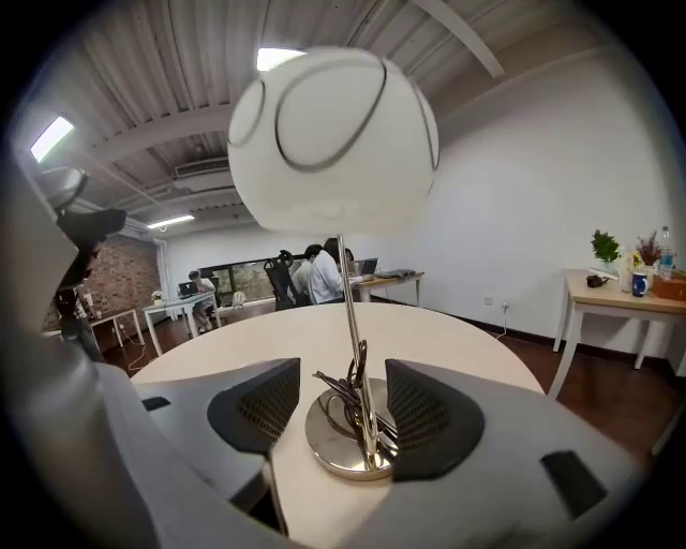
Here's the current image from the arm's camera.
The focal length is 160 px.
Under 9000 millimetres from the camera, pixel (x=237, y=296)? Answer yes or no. Yes.
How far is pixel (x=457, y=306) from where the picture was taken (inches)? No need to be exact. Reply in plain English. Along the camera's viewing axis, pixel (x=457, y=306) is 73 inches out.
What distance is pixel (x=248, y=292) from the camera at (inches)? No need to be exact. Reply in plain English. In camera coordinates, pixel (x=248, y=292) has a depth of 168 inches.
